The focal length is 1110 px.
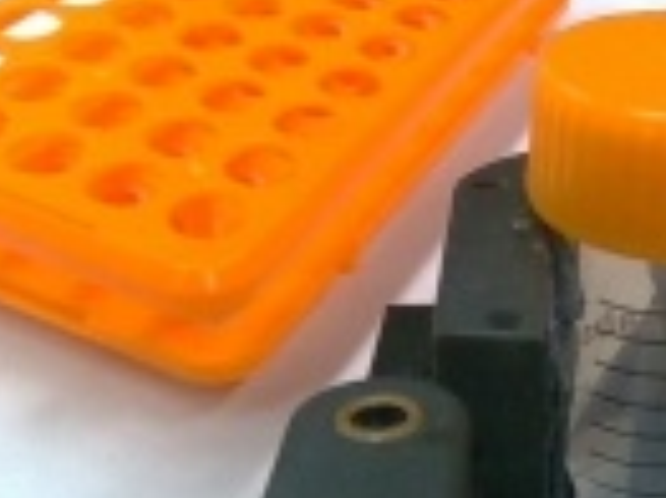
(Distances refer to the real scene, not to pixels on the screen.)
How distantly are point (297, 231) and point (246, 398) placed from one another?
4.7 centimetres

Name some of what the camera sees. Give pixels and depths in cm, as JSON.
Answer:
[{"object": "tube", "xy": [653, 388], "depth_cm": 8.8}]

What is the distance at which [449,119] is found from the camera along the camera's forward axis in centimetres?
33.3

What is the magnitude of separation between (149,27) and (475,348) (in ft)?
0.862

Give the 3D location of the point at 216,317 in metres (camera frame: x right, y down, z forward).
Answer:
(-0.024, 0.015, 0.252)

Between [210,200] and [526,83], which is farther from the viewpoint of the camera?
[526,83]

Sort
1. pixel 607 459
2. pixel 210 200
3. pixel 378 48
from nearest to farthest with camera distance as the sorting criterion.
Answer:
pixel 607 459 < pixel 210 200 < pixel 378 48

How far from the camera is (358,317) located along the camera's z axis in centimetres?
30.4

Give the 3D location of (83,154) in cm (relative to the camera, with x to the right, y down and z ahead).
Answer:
(-5.8, -2.3, 27.7)

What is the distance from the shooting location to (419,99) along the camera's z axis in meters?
0.306

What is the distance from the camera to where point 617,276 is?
85 mm

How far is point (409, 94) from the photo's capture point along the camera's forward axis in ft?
0.995

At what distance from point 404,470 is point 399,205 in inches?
9.70

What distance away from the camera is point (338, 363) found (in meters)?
0.292

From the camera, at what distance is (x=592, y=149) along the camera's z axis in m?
0.082

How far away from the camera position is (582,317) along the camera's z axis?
0.088m

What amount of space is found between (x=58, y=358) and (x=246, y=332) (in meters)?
0.056

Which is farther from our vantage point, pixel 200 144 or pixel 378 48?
pixel 378 48
